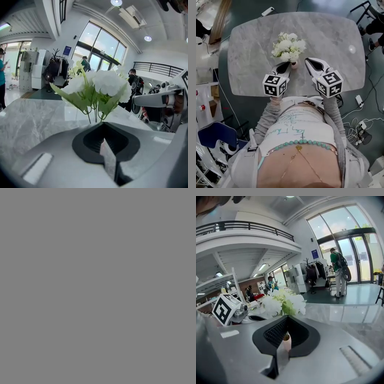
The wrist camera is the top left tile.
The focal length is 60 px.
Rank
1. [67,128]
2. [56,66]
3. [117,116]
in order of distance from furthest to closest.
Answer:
1. [56,66]
2. [117,116]
3. [67,128]

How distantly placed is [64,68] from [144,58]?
18.281 feet

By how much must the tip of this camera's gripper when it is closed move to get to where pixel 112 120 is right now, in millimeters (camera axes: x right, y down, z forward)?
(124, 172, 314)

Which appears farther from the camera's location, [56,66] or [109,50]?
[109,50]

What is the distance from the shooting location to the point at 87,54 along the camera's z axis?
2.907m

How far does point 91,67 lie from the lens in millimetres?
3310

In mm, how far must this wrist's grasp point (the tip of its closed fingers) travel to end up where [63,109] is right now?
413

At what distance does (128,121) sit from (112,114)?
17.8 cm

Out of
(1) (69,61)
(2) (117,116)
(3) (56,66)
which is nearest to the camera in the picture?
(2) (117,116)

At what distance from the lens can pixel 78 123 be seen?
0.334 m

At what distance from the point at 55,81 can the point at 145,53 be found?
660.1cm

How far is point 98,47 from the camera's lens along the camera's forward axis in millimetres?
2826

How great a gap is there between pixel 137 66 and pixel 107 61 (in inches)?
103.97

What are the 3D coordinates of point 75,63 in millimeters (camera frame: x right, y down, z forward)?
(-1099, -1686, 2893)

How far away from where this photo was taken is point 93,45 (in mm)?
2706

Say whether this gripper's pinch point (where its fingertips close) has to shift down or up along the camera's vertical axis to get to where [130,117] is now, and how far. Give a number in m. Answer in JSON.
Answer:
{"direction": "down", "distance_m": 0.206}

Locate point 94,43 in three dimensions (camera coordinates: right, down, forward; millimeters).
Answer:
(-60, -3048, 2665)

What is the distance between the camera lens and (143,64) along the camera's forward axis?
118.34 inches

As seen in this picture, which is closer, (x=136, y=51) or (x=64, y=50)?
(x=64, y=50)

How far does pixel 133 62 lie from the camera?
3.635 meters

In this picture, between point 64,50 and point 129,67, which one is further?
point 129,67

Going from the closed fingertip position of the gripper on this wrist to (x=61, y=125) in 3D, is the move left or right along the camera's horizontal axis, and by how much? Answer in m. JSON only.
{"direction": "left", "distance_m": 0.222}

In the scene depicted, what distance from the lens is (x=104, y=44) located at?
9.318 ft

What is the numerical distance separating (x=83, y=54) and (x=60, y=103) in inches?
131.76

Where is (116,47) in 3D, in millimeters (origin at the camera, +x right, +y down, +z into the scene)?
(1524, -3427, 3080)

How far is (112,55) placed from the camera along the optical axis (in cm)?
326.3

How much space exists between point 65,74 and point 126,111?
8.986ft
